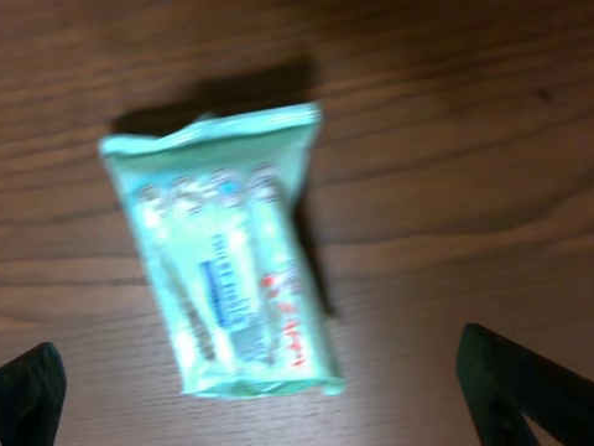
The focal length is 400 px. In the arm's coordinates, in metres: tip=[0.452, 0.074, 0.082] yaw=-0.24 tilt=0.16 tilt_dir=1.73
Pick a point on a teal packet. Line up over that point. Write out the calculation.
Teal packet: pixel (208, 180)
Where the gripper would land: (258, 267)
Gap right in the image ~ -0.019 m
Gap up in the image ~ 0.033 m
Image right, in the arm's axes = (cos(yaw), sin(yaw)) = (cos(-0.24), sin(-0.24)) = (0.971, -0.238)
Image up, in the arm's axes = (-sin(yaw), cos(yaw)) = (0.238, 0.971)
Move = gap right * image right + gap up * image up = -0.019 * (0.971, -0.238) + 0.033 * (0.238, 0.971) = (-0.011, 0.037) m
Goal = tip + move = (0.452, 0.074) + (-0.011, 0.037) = (0.441, 0.111) m
Length of the move = sqrt((-0.011)**2 + 0.037**2) = 0.039 m
Already lined up (within 0.02 m)? 0.039 >= 0.02, so no
